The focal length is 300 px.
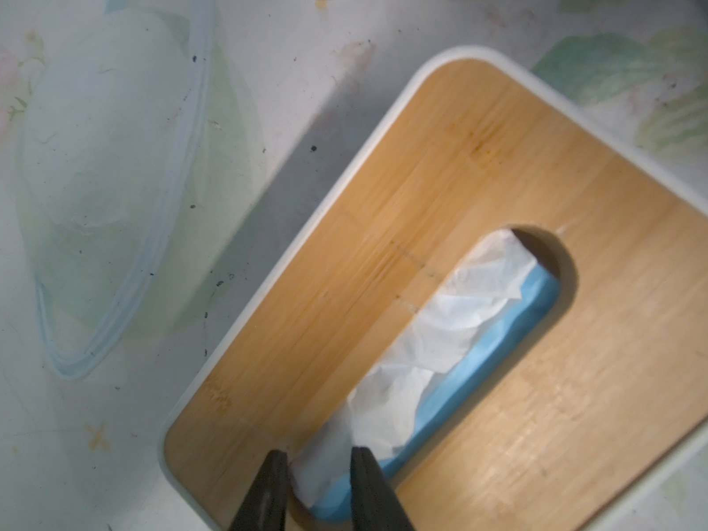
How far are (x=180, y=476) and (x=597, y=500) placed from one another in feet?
0.443

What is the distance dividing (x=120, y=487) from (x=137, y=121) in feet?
0.761

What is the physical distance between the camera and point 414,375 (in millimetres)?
95

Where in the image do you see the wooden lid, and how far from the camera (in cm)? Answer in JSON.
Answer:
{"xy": [455, 160], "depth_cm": 9.8}

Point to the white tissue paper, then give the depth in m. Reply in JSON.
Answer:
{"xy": [433, 330], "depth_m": 0.095}

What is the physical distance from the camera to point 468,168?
9.8 cm

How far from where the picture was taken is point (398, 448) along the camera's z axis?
3.74 inches

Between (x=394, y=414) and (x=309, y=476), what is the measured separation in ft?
0.115

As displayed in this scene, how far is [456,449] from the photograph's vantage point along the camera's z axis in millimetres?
92

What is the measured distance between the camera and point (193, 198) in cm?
17.4

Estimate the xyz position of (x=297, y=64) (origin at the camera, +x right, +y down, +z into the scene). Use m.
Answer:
(-0.032, -0.104, 0.169)

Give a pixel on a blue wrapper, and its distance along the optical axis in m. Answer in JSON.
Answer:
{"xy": [502, 330], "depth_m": 0.096}

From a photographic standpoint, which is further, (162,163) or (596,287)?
(162,163)

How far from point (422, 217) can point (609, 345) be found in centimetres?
6.3

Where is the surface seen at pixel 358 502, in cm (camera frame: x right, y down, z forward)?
(0.1, 5.5, 7.1)

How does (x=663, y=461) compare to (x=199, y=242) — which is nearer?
(x=663, y=461)

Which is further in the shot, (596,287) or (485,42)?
(485,42)

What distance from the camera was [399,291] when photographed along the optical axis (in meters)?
0.095

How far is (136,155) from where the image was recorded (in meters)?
0.178

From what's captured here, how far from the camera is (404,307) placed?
0.095 metres
